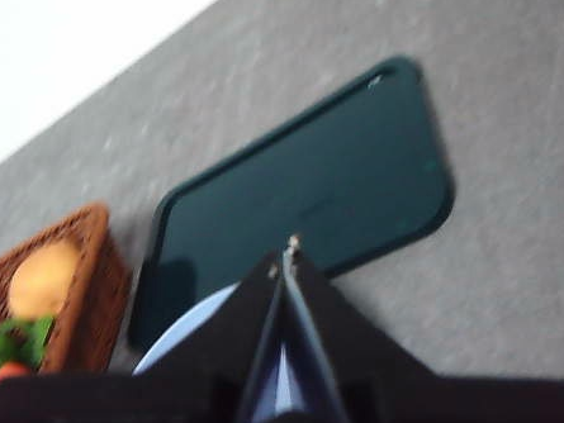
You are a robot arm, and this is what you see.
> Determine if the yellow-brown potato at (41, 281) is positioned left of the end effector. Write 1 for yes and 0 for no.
1
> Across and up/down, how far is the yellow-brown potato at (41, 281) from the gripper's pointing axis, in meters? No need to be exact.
The gripper should go 0.19m left and 0.18m down.
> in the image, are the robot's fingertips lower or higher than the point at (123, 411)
In the image, the robot's fingertips appear higher than the point at (123, 411).
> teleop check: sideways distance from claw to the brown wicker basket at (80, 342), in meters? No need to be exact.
About 0.14m left.
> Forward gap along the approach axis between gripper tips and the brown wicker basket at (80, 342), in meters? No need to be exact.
0.22m ahead.
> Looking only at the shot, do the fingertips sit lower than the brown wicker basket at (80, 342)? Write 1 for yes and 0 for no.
0.
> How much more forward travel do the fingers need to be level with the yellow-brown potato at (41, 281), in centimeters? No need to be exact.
Close to 27cm.
